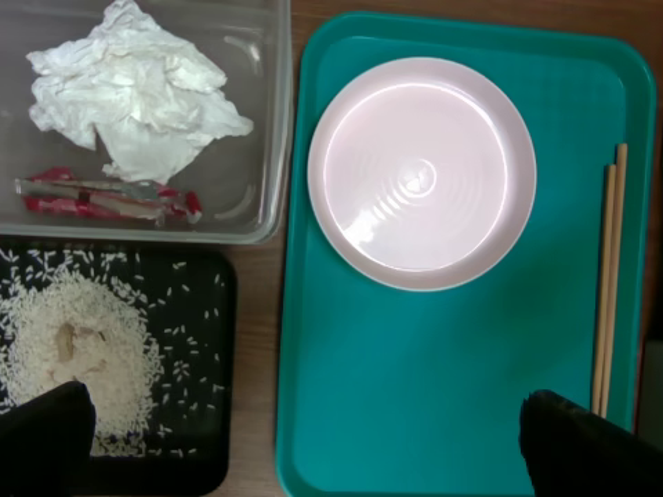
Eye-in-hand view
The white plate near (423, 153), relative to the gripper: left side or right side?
right
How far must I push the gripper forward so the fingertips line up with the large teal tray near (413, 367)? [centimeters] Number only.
22.9
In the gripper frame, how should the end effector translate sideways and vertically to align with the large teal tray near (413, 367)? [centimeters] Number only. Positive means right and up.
8.9, -18.6
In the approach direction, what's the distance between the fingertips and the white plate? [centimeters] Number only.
30.4
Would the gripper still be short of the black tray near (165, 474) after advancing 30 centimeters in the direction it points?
No.
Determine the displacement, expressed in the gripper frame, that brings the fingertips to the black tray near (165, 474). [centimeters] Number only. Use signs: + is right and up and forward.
-11.8, -25.3, 17.6
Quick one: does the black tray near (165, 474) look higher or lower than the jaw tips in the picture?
Lower.
